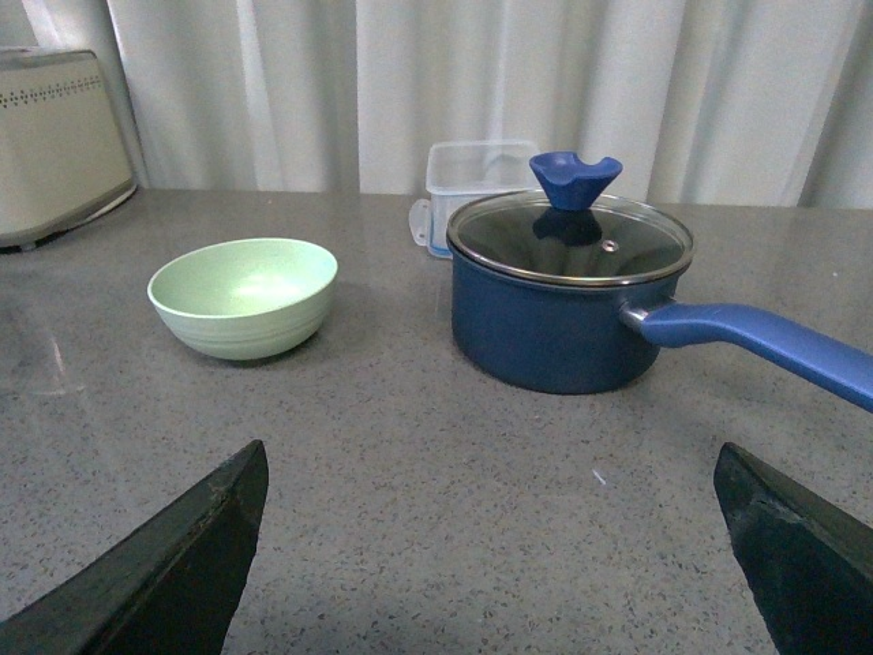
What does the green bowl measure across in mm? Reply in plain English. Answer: 121 millimeters, roughly.
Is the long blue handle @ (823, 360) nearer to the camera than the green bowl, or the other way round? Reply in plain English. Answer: The long blue handle is nearer the lens.
